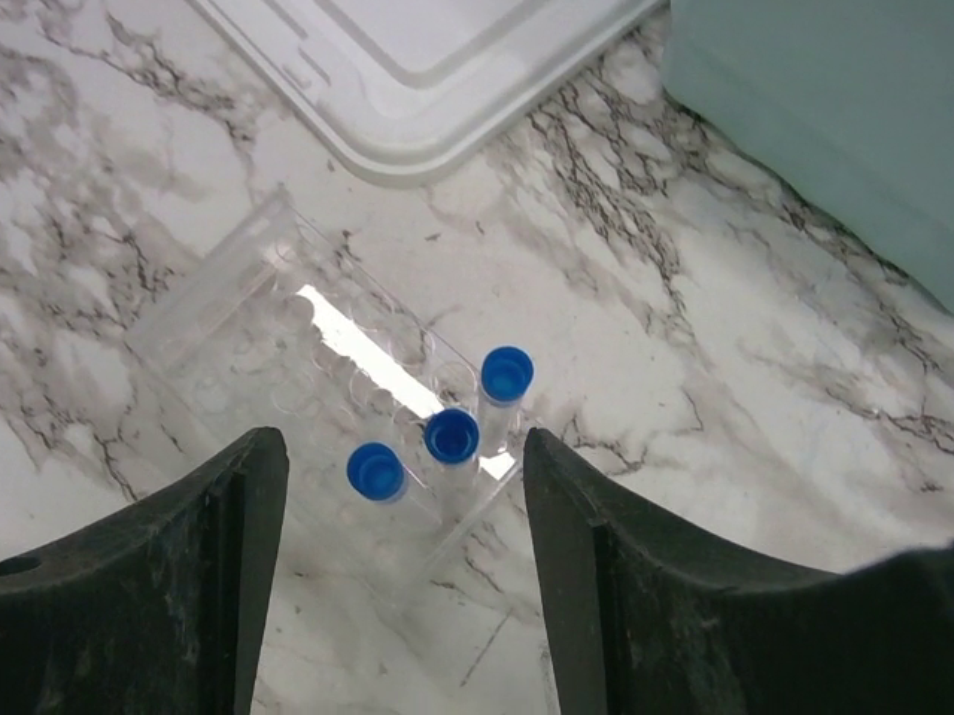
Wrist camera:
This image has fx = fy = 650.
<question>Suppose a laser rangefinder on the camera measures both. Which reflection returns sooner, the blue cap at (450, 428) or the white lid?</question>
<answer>the blue cap</answer>
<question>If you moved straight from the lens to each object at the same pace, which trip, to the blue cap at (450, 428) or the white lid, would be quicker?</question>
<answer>the blue cap</answer>
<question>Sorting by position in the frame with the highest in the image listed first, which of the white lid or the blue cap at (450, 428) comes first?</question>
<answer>the white lid</answer>
